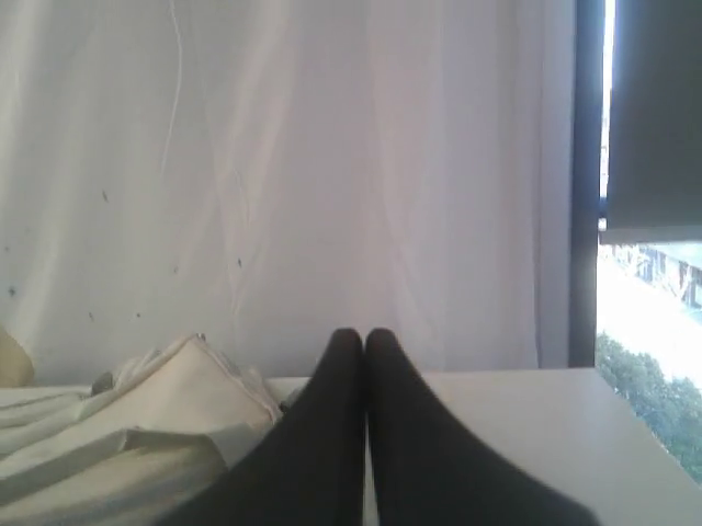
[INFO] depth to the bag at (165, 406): 50.4cm.
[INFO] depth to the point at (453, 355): 81.7cm.
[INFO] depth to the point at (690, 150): 80.0cm.
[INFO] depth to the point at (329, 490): 6.3cm.
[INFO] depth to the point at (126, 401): 53.2cm.
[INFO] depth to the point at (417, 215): 77.0cm.
